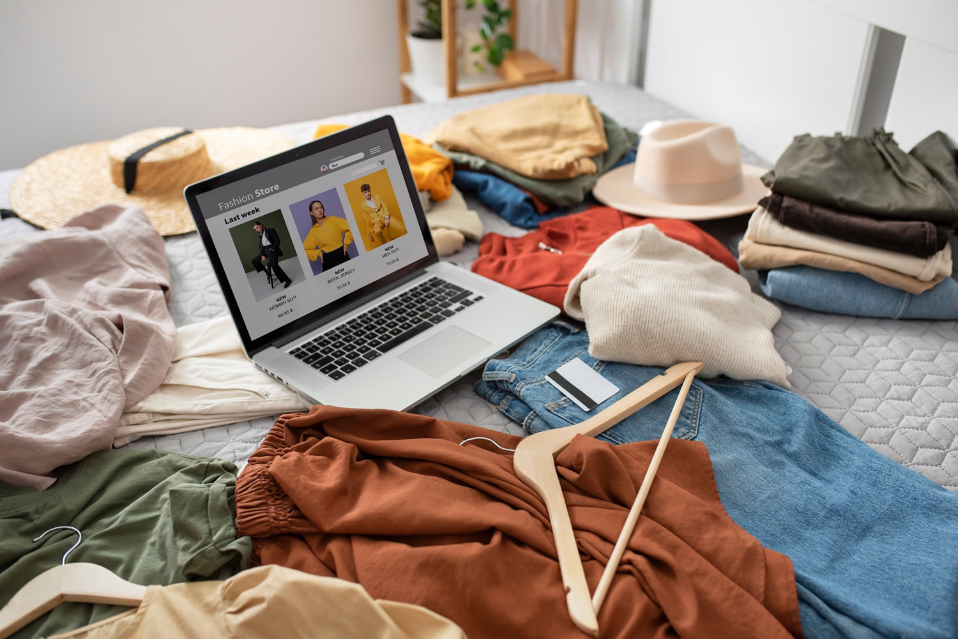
the laptop distance from lens ... 1.3 m
the green folded garment near 557,186 z-depth ... 1.7 m
the laptop keyboard depth from viewpoint ... 1.3 m
the straw hat near 136,172 camera range ... 1.7 m
the mustard yellow garment near 531,135 z distance from camera ... 1.8 m
sensor-to-point at 59,403 distance ... 1.2 m
the point at 612,477/the tan folded garment near 827,262 farther from lens ... the tan folded garment near 827,262
the point at 61,395 distance to camera ... 1.2 m
